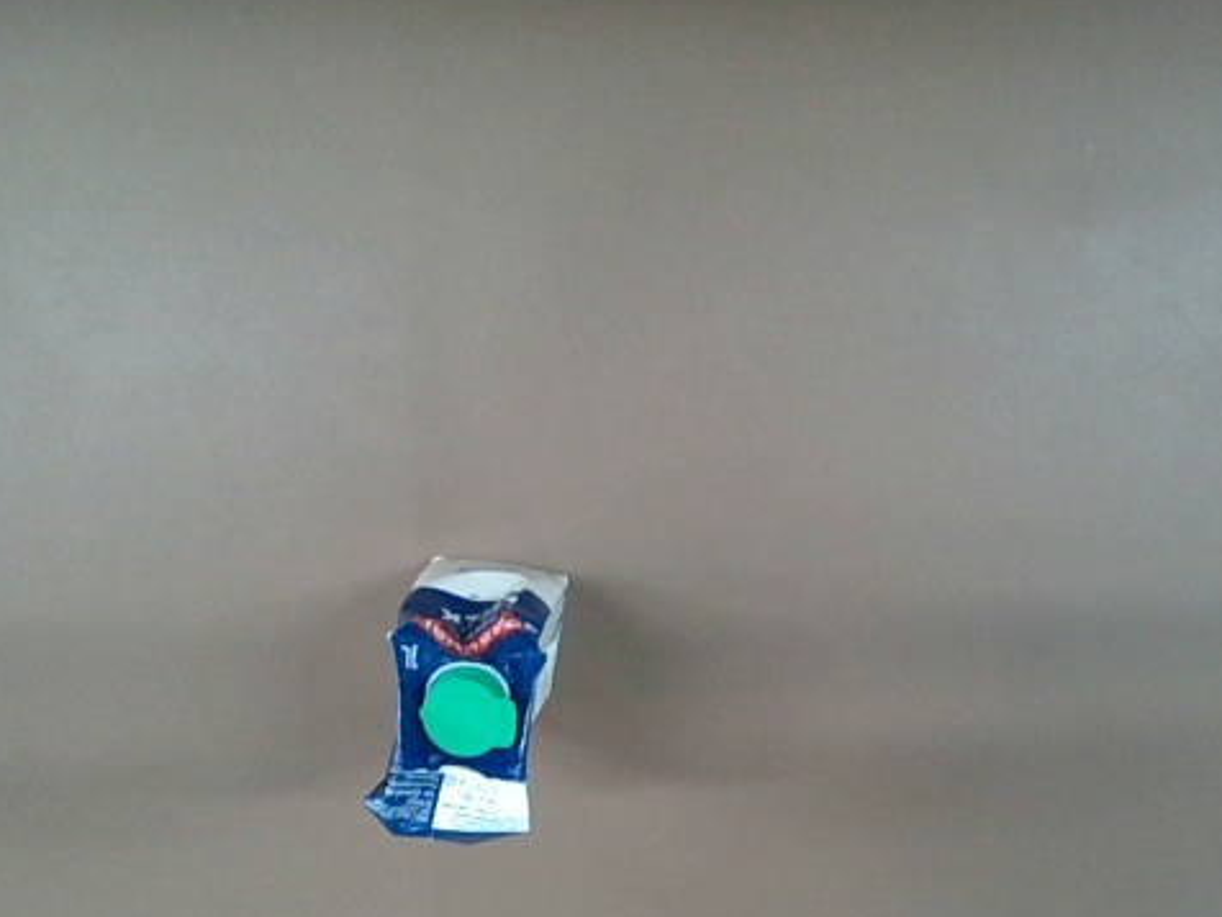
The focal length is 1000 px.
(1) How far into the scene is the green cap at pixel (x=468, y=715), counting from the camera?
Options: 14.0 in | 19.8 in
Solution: 14.0 in
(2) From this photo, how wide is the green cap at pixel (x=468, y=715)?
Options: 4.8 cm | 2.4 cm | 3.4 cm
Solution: 3.4 cm
